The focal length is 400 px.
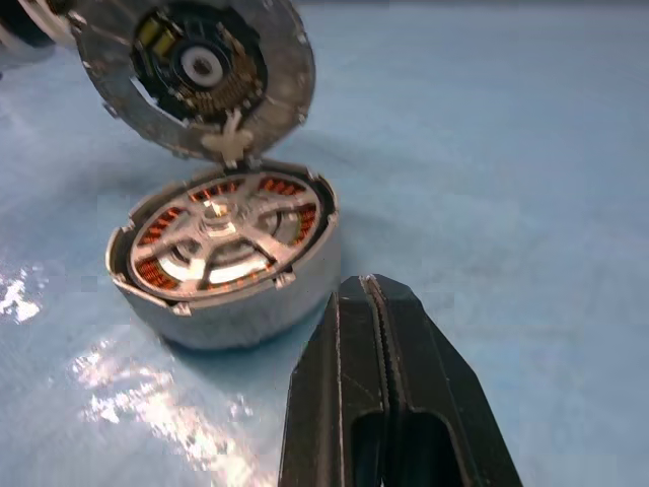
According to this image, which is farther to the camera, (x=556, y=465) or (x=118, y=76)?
(x=118, y=76)

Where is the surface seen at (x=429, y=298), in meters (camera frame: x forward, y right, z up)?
(0.176, 0.049, -0.024)

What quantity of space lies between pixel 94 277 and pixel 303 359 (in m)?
0.182

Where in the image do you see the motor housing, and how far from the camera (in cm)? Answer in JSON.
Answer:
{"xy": [244, 316], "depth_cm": 14.3}

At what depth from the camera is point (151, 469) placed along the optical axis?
134mm

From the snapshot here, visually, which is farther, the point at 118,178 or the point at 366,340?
the point at 118,178

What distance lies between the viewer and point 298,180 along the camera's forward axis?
192mm

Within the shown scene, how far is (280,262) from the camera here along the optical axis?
5.89 inches

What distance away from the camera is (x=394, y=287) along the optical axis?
0.087 m

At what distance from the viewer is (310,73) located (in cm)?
17.0

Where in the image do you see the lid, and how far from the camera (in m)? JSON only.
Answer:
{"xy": [194, 71], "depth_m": 0.175}

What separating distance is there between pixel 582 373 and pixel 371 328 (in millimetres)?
114

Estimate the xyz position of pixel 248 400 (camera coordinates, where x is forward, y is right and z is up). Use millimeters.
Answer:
(150, -26, -58)

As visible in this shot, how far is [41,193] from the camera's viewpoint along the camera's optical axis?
0.928 ft

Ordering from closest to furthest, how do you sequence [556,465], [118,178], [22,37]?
1. [556,465]
2. [22,37]
3. [118,178]

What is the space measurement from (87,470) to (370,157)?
22.2 cm

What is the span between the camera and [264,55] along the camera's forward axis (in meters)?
0.167

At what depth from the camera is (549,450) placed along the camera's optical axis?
0.408ft

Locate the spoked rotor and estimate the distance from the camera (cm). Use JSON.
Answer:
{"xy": [218, 245], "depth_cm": 16.3}
